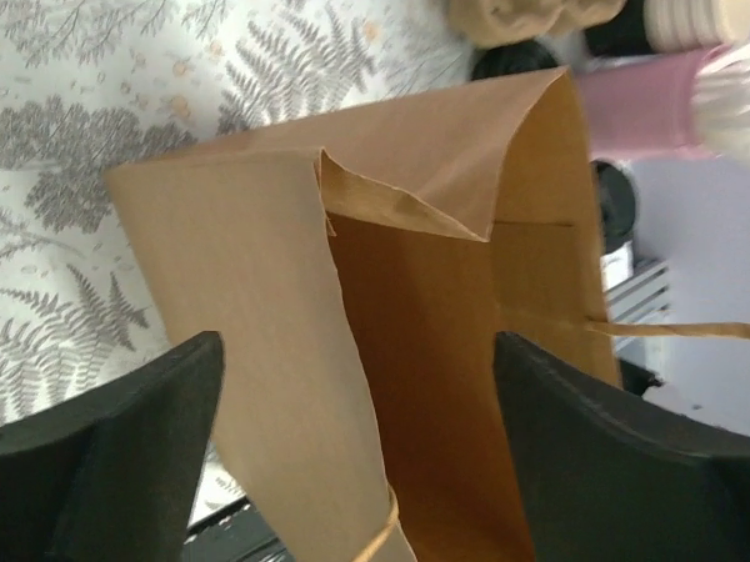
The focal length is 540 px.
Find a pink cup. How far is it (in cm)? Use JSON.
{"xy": [636, 96], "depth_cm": 53.9}
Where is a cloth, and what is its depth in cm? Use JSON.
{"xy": [33, 74], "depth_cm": 34.0}
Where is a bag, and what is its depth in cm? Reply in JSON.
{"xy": [449, 171], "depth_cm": 15.0}
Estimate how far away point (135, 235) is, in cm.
35.1
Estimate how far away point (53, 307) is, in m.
0.363
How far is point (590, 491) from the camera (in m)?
0.085
